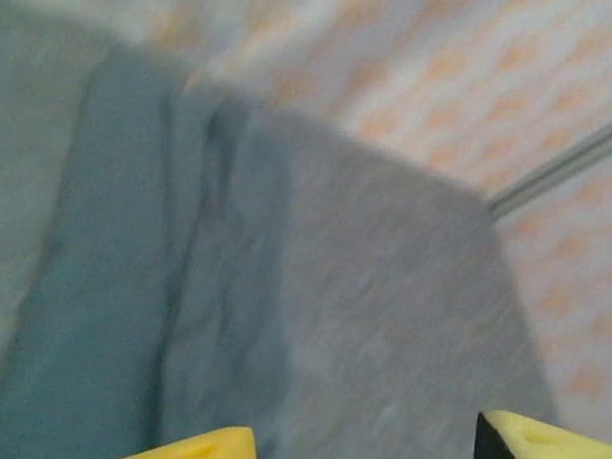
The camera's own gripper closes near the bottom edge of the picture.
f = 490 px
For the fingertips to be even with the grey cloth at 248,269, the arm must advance 340 millimeters.
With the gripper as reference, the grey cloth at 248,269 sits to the left.
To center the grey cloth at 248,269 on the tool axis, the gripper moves 109 millimeters to the left and 142 millimeters down.
